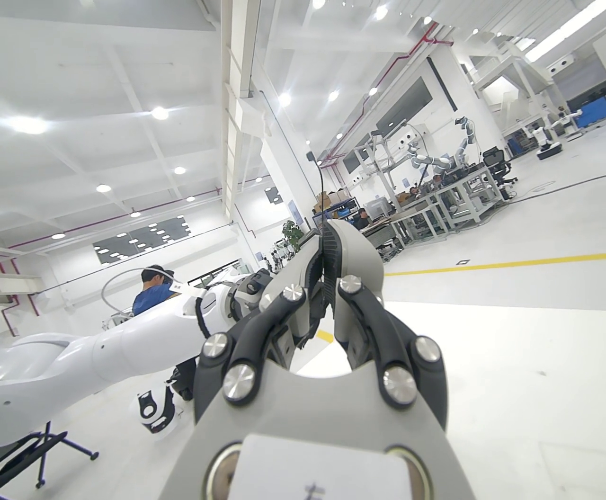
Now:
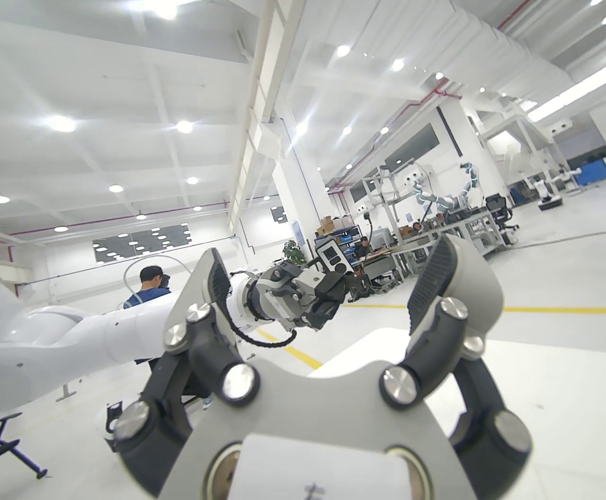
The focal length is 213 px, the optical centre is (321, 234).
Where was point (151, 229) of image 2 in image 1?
[148, 226]
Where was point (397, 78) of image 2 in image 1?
[381, 29]
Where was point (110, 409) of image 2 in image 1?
[141, 398]
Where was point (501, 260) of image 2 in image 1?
[499, 216]
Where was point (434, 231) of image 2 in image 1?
[431, 194]
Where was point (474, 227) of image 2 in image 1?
[472, 185]
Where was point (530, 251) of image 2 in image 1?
[529, 204]
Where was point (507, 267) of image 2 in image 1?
[505, 222]
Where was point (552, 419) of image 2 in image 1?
[554, 384]
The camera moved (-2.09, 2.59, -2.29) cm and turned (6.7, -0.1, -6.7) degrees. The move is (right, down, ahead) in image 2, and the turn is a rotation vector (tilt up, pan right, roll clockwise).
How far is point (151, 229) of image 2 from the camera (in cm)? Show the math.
In image 1: (148, 226)
Lens distortion: small
Corrected for the turn = (148, 226) rotated by (-6.7, 0.1, 6.7) degrees = (150, 231)
Parallax in y = 231 - 229 = 2 px, too small to triangulate
Estimated depth: about 601.4 cm
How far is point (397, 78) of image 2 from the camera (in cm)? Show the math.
In image 1: (381, 29)
Lens distortion: small
Corrected for the turn = (381, 29) rotated by (-6.7, 0.1, 6.7) degrees = (396, 79)
Parallax in x = 396 - 397 = -1 px, too small to triangulate
Estimated depth: about 455.5 cm
